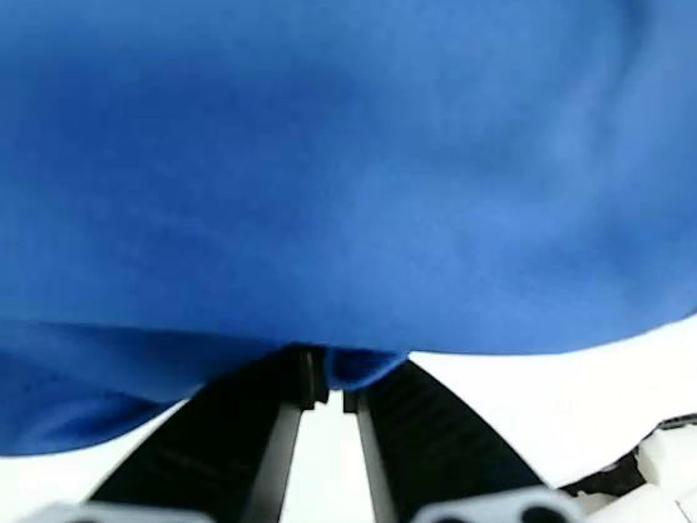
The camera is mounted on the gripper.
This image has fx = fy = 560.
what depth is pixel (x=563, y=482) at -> 232mm from the camera.
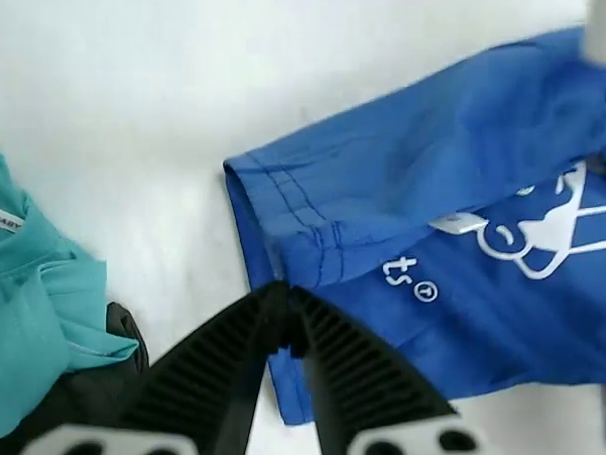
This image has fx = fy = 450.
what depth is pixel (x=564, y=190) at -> 249mm from the camera.
